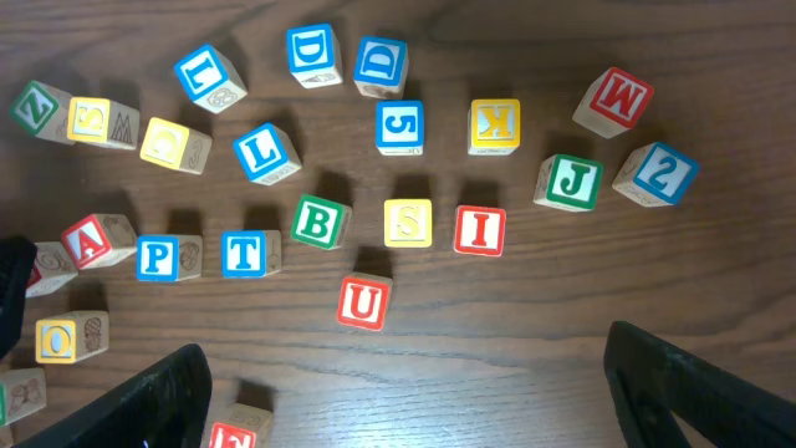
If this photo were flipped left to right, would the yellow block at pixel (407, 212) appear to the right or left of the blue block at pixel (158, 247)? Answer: Left
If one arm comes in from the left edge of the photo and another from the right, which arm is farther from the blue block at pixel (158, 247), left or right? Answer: Right
